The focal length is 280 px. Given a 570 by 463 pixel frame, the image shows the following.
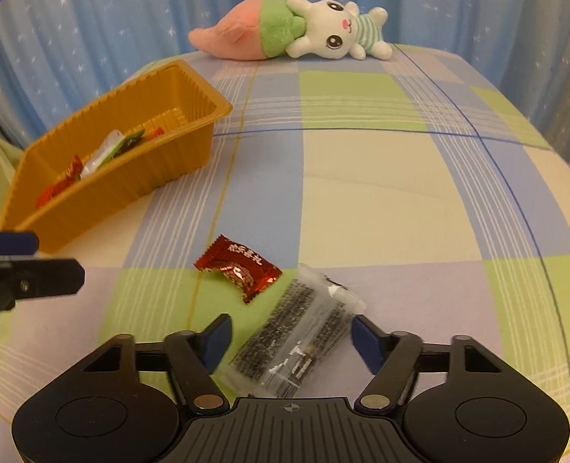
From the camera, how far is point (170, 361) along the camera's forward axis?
0.07 m

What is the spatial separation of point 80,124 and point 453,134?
48.9 centimetres

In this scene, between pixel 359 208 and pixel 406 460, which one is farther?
pixel 359 208

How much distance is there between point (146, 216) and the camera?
0.25 metres

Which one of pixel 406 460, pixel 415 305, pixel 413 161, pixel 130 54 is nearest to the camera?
pixel 406 460

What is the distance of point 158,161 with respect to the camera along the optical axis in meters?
0.23

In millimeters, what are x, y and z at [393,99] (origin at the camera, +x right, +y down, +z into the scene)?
(144, -181, 336)

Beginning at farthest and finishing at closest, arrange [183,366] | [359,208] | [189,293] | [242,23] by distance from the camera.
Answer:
[242,23], [359,208], [189,293], [183,366]

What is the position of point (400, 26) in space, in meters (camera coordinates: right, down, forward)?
(0.284, -0.526, 0.533)

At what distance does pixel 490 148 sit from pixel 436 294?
0.23 m

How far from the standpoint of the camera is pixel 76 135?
0.30 meters

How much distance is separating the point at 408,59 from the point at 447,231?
1.418 feet

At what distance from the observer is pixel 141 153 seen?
20.2cm

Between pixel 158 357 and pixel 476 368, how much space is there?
0.336 feet

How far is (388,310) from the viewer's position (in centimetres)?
17.1

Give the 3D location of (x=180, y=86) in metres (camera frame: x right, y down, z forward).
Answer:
(-0.139, -0.196, 0.327)

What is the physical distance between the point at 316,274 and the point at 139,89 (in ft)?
1.14

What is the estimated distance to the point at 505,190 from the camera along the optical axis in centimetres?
22.5

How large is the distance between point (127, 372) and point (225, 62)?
0.56 meters

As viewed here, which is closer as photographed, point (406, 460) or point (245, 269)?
point (406, 460)

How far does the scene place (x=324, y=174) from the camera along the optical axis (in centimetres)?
25.4

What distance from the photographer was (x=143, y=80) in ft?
1.04
